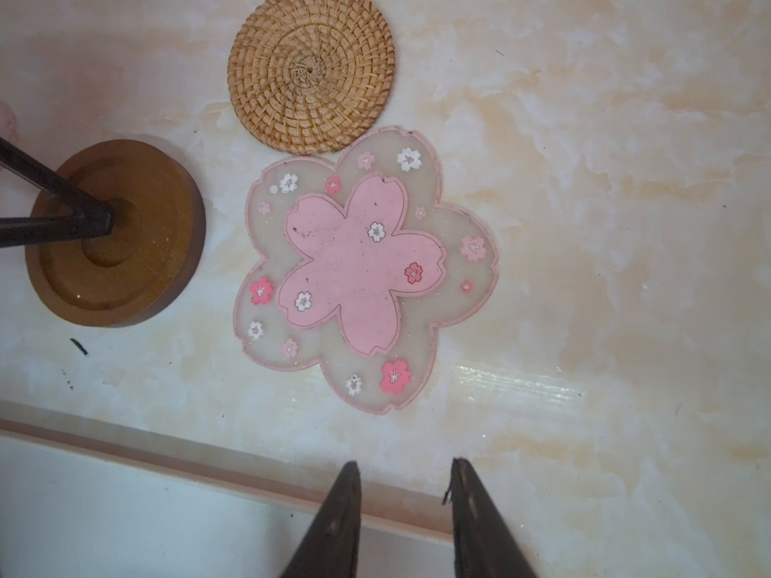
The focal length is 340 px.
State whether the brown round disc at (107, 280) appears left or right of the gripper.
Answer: left
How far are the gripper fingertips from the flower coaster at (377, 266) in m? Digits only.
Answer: 0.12
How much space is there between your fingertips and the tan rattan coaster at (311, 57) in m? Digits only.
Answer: 0.23
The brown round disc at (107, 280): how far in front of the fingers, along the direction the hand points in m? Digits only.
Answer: 0.12
